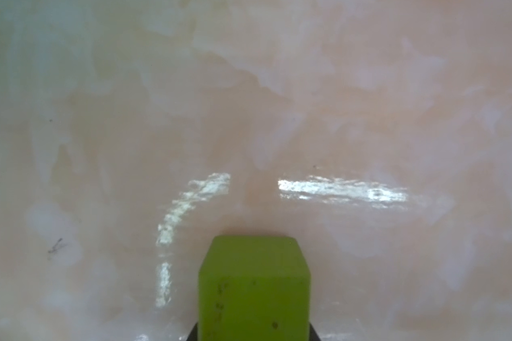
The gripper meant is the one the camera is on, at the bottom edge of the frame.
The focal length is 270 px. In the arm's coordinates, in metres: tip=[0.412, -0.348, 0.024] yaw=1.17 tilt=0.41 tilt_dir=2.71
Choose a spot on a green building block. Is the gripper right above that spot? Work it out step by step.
Green building block: at (254, 312)
Going straight down, the gripper lands at: (254, 333)
Gap right in the image ≈ 0.000 m
Gap up in the image ≈ 0.020 m
Image right, in the arm's axes = (cos(yaw), sin(yaw)) = (cos(1.17), sin(1.17)) = (0.390, 0.921)
Image up, in the arm's axes = (-sin(yaw), cos(yaw)) = (-0.921, 0.390)
Move = gap right * image right + gap up * image up = 0.000 * (0.390, 0.921) + 0.020 * (-0.921, 0.390) = (-0.018, 0.008) m
Goal = tip + move = (0.412, -0.348) + (-0.018, 0.008) = (0.394, -0.340) m
Length of the move = sqrt((-0.018)^2 + 0.008^2) = 0.01970 m
Lined up (within 0.02 m)? 0.01970 < 0.02, so yes
